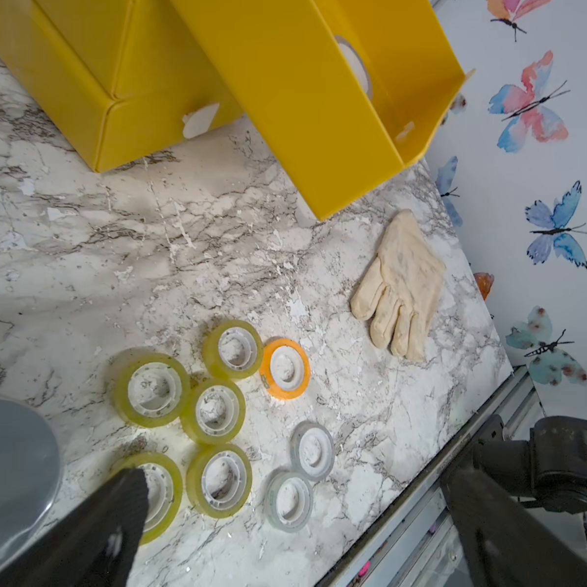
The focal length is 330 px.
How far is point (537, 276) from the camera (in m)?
0.652
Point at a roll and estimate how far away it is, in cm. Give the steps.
Position in the image: (214, 412)
Endpoints: (188, 400), (242, 425)
Span in the image = √((242 − 188)² + (425 − 400)²) = 60 px
Physical span ≈ 4.5 cm
Depth = focal length × physical span / span in the image = 330 × 4.5 / 60 = 24.8 cm
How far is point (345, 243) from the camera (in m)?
0.439
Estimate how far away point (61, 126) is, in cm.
24.9
